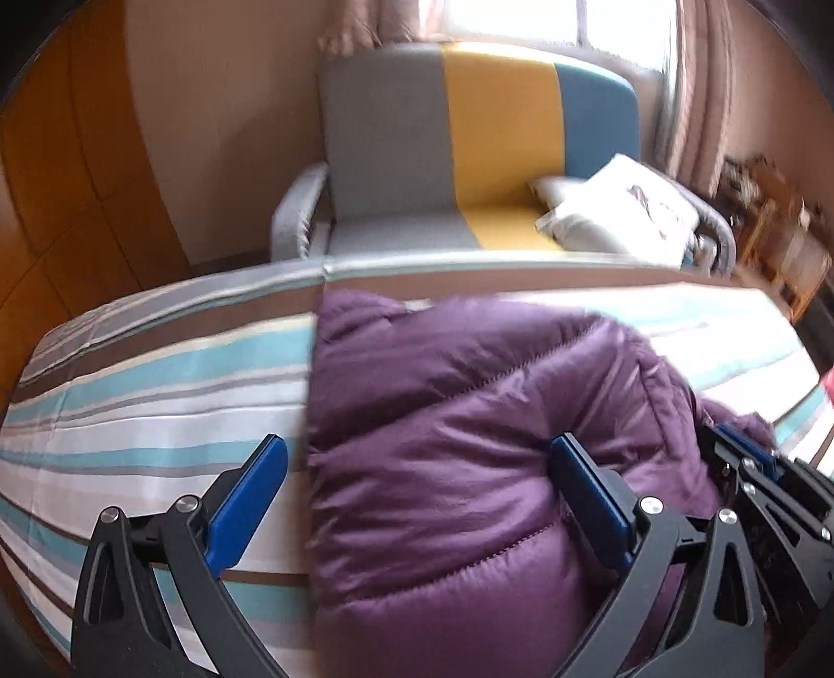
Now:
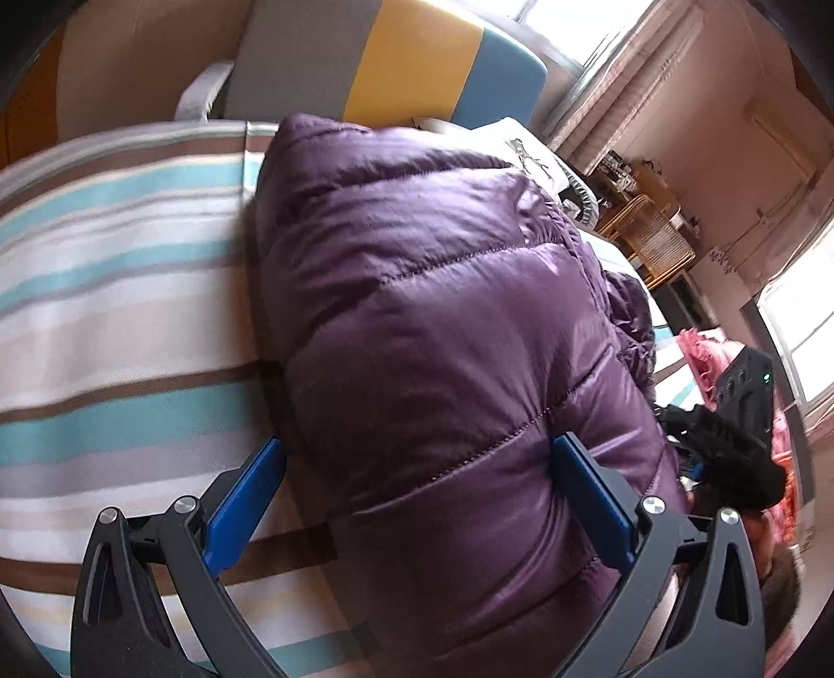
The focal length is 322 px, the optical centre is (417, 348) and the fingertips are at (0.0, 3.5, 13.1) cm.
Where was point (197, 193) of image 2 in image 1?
[273, 375]
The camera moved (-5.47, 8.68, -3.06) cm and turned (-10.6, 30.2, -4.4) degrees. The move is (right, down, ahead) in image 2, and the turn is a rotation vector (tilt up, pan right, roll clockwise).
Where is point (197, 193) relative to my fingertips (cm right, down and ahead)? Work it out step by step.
Same point in image 1: (273, 375)
Lens distortion: too large to triangulate
Depth ≈ 17.6 cm
Right of the camera ≈ -16.4 cm
Down from the camera ≈ -11.6 cm
From the fingertips = (right, down, depth) - fingertips = (-16.4, -11.6, 17.6) - (0.0, 3.5, 13.1) = (-16.4, -15.1, 4.5) cm
Is that point where the fingertips would close? no
